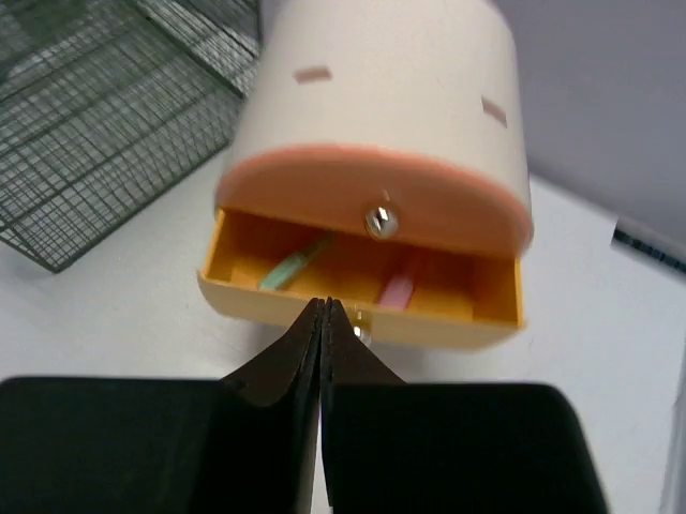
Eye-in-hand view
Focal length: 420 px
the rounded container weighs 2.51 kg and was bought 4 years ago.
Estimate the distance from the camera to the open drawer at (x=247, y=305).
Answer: approximately 30.0 cm
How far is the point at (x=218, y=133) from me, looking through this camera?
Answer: approximately 51.8 cm
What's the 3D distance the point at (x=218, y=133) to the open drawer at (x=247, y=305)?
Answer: approximately 30.2 cm
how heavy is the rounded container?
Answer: it weighs 2.51 kg.
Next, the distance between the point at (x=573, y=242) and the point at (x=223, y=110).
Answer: approximately 47.4 cm
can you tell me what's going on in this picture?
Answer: a dark gripper is pointed at a small rounded white container with a shiny knob and an open drawer holding a couple of items, with a wire mesh rack off to the side.
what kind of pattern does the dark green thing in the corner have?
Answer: it has a wire grid pattern.
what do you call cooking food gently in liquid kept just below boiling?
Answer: simmering
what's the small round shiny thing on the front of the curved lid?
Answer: a knob
